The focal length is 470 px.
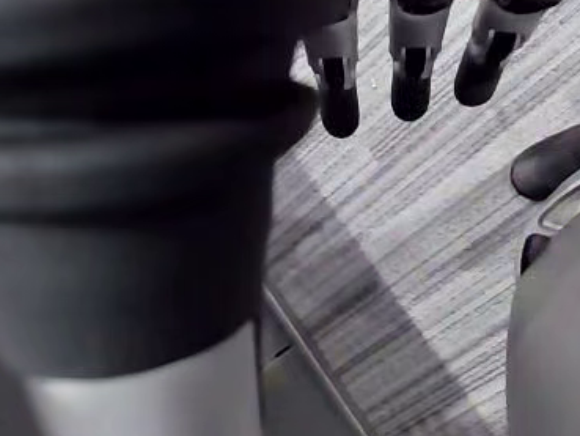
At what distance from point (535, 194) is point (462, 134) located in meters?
0.113

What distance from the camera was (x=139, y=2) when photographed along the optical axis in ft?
0.144

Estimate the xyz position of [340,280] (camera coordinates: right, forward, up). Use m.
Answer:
(0.072, 0.664, -0.088)

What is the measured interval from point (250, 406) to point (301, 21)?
0.063m

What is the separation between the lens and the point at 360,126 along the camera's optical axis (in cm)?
63.0

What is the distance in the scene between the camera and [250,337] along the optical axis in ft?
0.259

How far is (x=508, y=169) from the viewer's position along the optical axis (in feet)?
1.805

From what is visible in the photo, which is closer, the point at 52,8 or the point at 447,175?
the point at 52,8

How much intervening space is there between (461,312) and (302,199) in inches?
10.49

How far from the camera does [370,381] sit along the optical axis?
65.6cm

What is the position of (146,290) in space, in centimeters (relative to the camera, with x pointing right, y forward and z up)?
(-1.6, 5.8, -0.8)

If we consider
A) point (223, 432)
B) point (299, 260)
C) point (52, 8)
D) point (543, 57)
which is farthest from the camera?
point (299, 260)

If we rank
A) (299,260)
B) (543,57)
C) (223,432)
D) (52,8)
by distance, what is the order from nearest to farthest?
(52,8)
(223,432)
(543,57)
(299,260)

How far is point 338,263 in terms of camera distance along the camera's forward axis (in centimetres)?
66.3

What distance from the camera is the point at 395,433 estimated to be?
2.119ft

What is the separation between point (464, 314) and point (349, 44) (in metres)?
0.524

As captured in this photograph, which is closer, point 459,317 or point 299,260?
point 459,317

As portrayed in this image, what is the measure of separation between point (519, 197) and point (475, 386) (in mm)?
248

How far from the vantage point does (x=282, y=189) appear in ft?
2.278

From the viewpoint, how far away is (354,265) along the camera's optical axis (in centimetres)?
65.3

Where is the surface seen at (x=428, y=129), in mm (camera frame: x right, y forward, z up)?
(176, 589, 113)

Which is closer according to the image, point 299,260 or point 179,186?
point 179,186

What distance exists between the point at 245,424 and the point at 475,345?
1.874 ft
